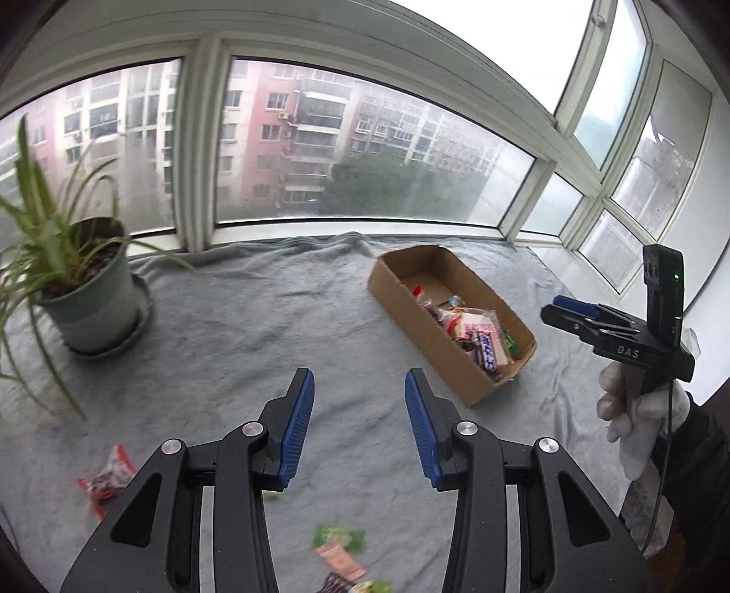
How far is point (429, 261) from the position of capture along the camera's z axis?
1.687 ft

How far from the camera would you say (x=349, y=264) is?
1.577 ft

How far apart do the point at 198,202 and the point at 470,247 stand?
24.78 inches

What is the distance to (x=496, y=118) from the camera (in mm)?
426

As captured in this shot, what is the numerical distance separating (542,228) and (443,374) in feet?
3.437

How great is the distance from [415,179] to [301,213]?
25.5 centimetres

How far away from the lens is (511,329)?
1.391 feet

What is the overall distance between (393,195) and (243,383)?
465 millimetres

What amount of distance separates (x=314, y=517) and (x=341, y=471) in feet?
0.187

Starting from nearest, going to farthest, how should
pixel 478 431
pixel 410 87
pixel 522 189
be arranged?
pixel 478 431 < pixel 410 87 < pixel 522 189

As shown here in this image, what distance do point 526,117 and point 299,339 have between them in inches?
25.10

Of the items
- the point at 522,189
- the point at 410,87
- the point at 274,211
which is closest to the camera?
the point at 410,87

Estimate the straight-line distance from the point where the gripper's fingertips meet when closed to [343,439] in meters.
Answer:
0.173

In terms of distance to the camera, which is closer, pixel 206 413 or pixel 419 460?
pixel 206 413

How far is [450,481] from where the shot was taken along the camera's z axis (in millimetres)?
65

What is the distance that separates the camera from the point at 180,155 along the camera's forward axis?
0.270m

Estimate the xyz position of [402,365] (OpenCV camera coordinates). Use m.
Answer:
(0.055, 0.080, 0.359)

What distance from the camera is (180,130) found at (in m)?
0.246

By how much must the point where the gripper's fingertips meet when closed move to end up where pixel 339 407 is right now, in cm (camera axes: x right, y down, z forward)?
(-2.2, 7.8, 16.2)

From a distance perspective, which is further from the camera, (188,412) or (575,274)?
(575,274)

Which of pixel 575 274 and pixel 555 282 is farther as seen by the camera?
pixel 575 274

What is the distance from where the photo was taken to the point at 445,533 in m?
0.210

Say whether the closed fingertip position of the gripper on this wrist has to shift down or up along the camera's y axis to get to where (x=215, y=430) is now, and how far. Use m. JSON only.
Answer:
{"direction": "down", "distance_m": 0.090}

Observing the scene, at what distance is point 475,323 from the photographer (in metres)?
0.393

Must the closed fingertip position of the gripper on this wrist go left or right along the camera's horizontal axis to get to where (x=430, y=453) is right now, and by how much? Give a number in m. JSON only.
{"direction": "right", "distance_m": 0.022}

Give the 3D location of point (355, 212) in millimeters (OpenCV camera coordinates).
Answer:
(-9, -185, 549)

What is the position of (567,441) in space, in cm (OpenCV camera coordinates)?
(33.7, 22.3, 32.4)
